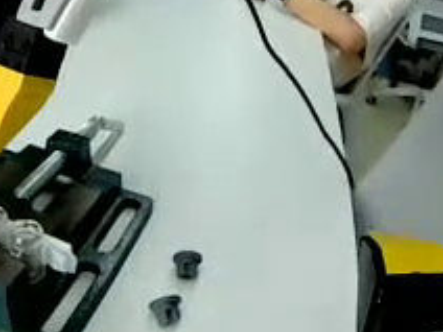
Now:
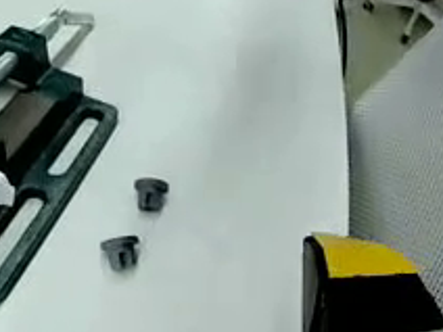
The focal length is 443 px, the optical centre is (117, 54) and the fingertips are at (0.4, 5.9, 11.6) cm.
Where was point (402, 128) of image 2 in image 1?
[402, 205]
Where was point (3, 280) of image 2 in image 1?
out of view
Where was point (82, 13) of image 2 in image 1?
[114, 120]
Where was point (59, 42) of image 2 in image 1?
[97, 144]
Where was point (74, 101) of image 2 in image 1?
[114, 193]
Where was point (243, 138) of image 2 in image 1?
[264, 217]
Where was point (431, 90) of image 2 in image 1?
[426, 164]
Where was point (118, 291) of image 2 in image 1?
out of view
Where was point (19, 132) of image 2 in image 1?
[73, 216]
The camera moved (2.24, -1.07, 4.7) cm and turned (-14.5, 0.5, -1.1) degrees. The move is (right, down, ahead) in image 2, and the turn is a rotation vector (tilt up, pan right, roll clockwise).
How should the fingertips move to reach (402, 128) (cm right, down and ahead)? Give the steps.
Same point in image 1: (402, 205)
Lens distortion: too large to triangulate
Depth by eye ~ 25.6 cm
Right of the camera ~ 19.6 cm
Down from the camera ~ 5.1 cm
From the fingertips = (right, down, depth) - fingertips = (19.6, 5.1, 25.6) - (0.4, 5.9, 11.6) = (19.2, -0.8, 14.0) cm
Would the fingertips close on that exact spot? no
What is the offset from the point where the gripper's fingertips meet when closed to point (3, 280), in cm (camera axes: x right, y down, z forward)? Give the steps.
Same point in image 1: out of view, so can't triangulate
Depth by eye ~ 18.2 cm
Right of the camera ~ -5.3 cm
Down from the camera ~ 10.6 cm
From the fingertips = (right, down, depth) - fingertips = (-5.3, 10.6, 18.2) - (0.4, 5.9, 11.6) = (-5.7, 4.7, 6.6) cm
Would the fingertips close on that exact spot? no
